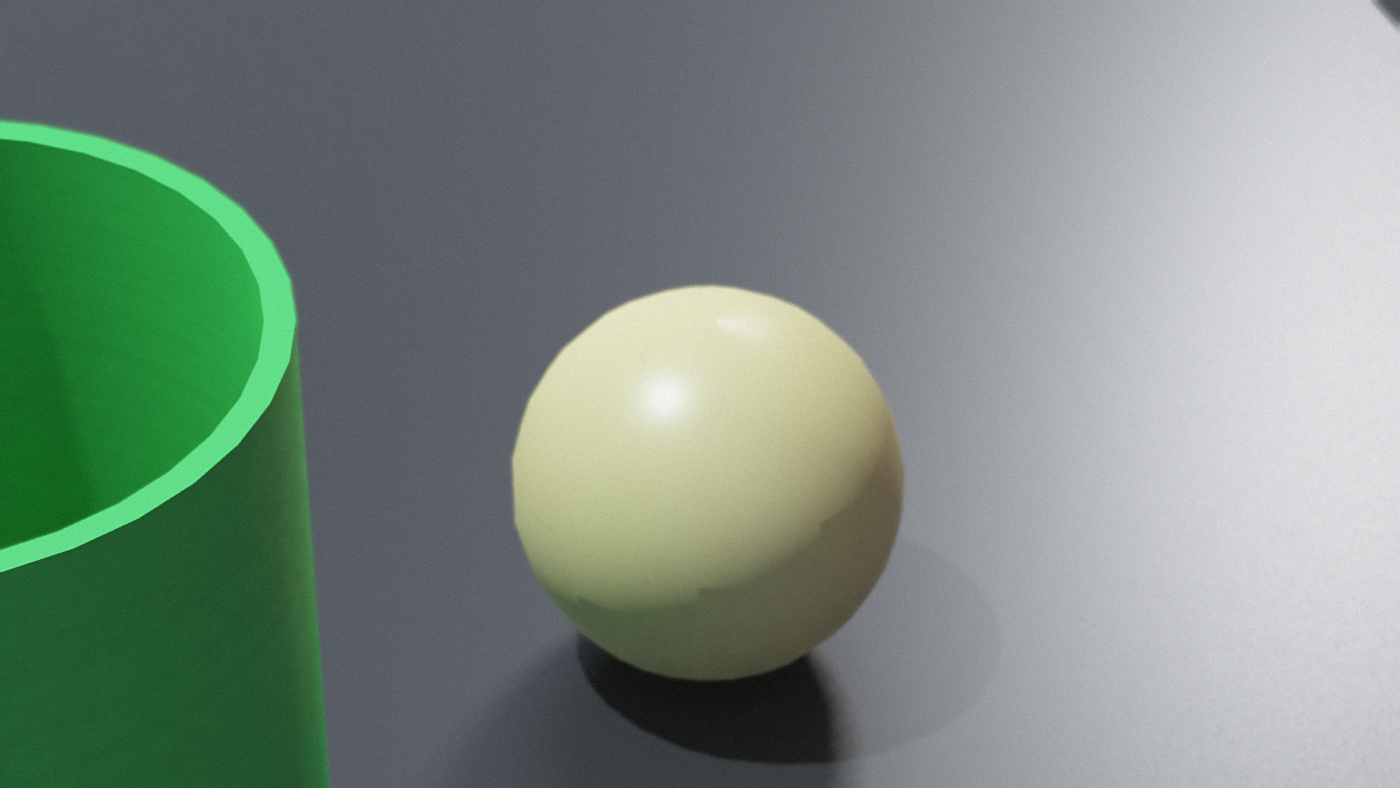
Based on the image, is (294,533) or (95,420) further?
(95,420)

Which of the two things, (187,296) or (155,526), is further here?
(187,296)

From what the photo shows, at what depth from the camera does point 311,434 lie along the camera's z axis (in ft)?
1.86

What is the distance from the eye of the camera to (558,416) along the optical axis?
0.51 meters

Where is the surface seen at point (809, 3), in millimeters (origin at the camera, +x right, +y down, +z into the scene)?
(16, -58, 656)

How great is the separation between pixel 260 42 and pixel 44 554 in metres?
0.26

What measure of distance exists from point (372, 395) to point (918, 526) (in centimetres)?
7.6

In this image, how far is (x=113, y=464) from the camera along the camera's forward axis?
1.548ft

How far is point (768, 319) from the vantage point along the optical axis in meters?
0.51

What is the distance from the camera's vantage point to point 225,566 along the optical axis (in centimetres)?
41.2

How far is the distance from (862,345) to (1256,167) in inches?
2.81

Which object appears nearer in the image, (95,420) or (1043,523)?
(95,420)

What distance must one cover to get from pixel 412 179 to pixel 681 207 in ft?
0.13

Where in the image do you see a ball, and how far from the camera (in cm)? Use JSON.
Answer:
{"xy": [708, 483], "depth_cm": 49.7}

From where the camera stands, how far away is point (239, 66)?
0.64 meters

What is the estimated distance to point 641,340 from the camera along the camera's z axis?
0.51m

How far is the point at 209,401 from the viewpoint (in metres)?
0.46

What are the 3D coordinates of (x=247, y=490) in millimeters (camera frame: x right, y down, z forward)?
(-42, 9, 412)
